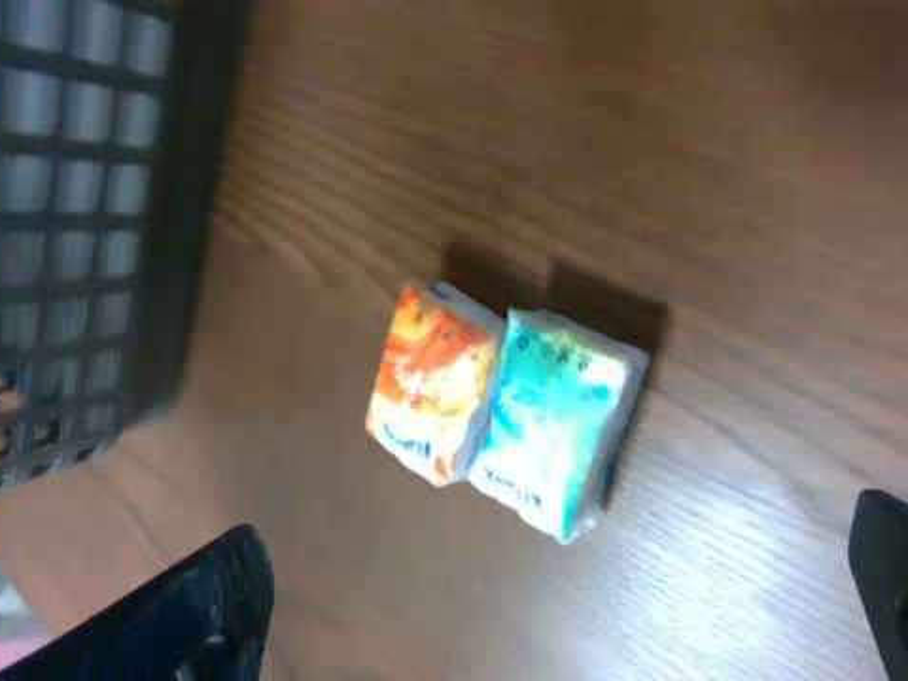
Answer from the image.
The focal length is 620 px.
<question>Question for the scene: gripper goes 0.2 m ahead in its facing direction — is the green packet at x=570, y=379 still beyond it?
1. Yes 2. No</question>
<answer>2</answer>
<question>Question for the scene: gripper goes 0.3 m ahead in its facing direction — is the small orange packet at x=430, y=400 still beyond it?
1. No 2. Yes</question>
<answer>1</answer>
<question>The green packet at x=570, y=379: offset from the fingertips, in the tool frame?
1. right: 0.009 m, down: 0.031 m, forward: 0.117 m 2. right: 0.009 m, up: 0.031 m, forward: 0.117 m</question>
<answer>1</answer>
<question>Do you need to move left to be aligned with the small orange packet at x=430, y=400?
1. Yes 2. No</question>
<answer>1</answer>
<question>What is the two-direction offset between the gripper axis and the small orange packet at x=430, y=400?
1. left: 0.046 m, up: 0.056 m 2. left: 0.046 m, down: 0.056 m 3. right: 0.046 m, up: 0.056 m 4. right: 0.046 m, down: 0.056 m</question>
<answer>2</answer>
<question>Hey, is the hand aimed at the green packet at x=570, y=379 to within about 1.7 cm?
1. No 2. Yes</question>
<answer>1</answer>
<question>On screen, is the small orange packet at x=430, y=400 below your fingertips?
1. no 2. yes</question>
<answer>1</answer>
